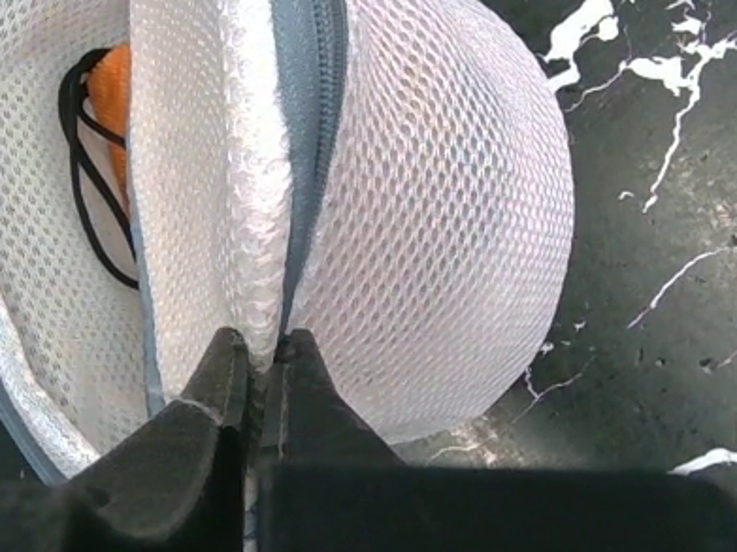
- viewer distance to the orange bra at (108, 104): 9.1 inches
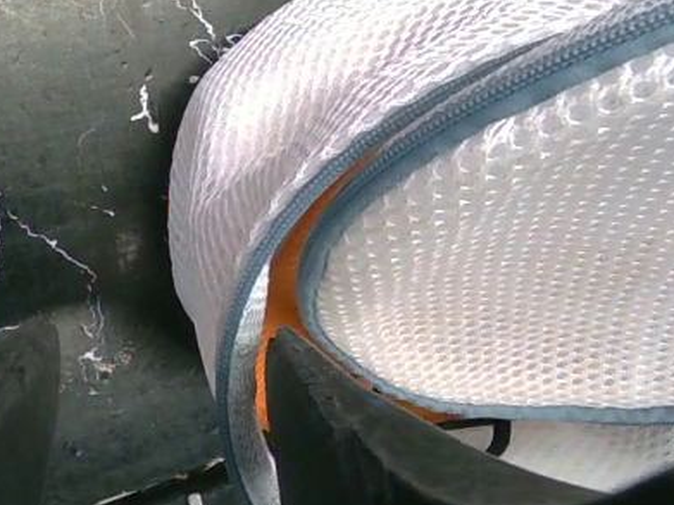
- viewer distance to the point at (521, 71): 4.8 inches
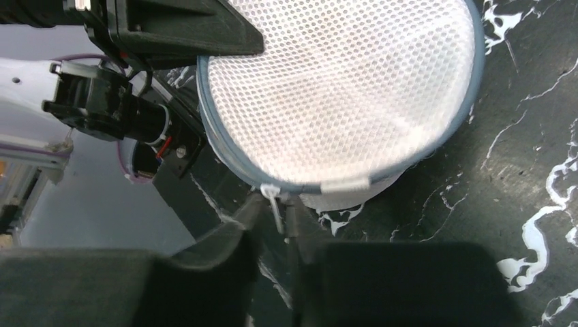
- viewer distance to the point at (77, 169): 24.3 inches
